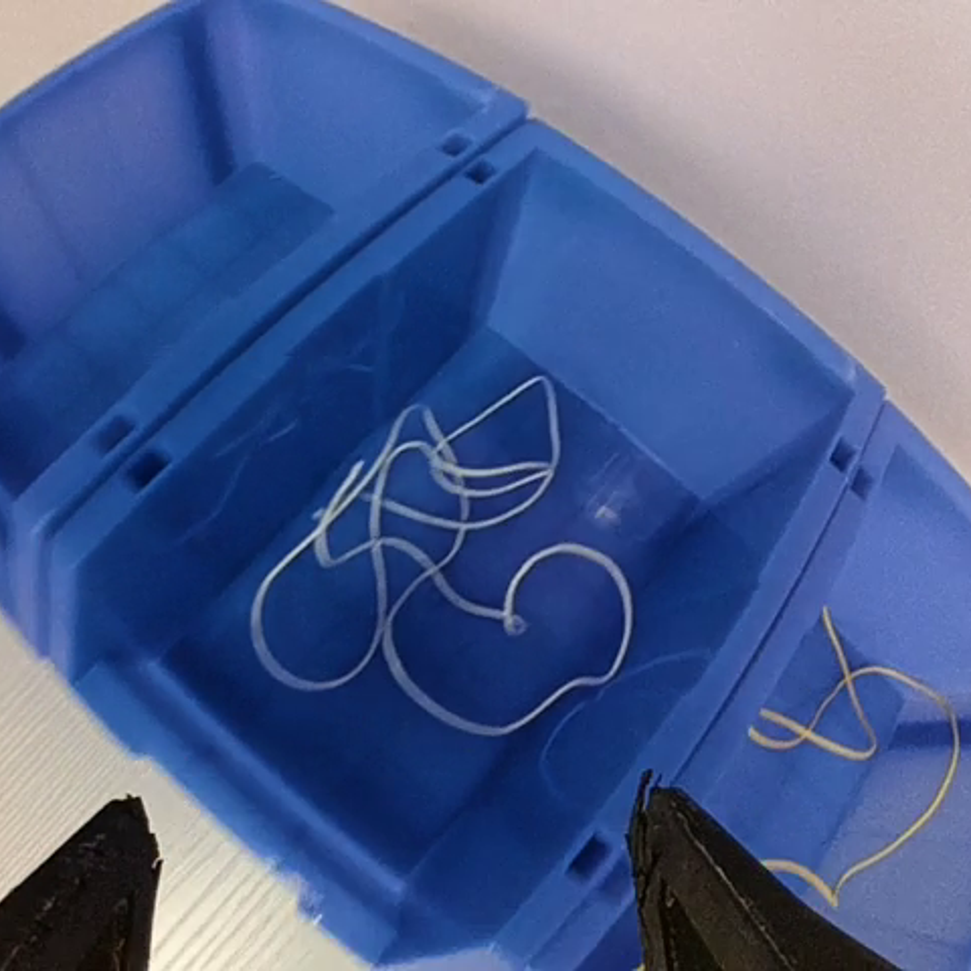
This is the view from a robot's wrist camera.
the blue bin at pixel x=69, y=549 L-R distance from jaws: left 7.8 cm
